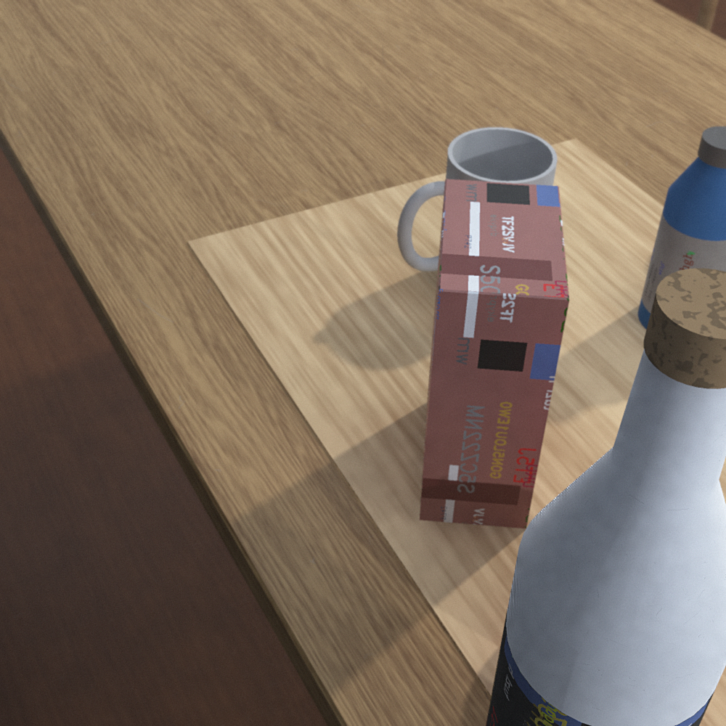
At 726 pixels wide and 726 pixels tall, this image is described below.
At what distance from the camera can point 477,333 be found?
508mm

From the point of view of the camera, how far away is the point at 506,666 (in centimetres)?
37.6

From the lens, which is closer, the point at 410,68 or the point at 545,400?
the point at 545,400

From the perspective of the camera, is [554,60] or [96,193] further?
[554,60]

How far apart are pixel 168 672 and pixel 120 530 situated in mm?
270

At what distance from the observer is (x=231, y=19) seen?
3.673ft

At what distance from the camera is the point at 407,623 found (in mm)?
554

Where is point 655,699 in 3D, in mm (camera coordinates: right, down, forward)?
(93, 107, 331)

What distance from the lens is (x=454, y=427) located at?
552mm

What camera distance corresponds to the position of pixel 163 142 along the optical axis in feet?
3.03

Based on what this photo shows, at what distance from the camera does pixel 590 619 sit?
1.057 ft

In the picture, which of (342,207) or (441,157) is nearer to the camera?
(342,207)

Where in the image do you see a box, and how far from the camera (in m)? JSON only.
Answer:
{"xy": [492, 350], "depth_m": 0.514}

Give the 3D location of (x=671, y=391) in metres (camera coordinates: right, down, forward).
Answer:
(0.082, 0.008, 0.280)

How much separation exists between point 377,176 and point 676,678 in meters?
0.62

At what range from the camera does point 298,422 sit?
666 mm

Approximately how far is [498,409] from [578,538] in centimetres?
21.9

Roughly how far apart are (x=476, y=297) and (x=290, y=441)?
20.4 cm
